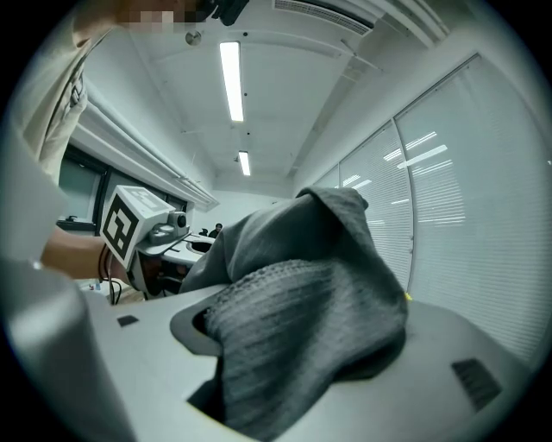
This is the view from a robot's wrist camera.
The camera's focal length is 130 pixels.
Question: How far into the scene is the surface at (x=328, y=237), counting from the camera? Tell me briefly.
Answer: Its depth is about 0.08 m.

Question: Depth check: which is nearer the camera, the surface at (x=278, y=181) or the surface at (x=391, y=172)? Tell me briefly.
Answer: The surface at (x=391, y=172), it seems.

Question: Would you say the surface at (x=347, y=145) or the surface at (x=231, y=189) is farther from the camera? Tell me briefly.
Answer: My answer is the surface at (x=231, y=189).

